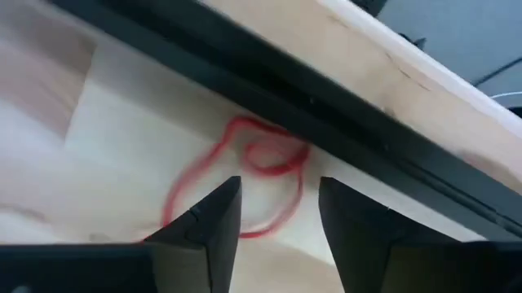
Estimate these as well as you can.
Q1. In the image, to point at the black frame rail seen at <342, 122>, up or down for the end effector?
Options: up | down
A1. up

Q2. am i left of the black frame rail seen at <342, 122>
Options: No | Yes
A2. Yes

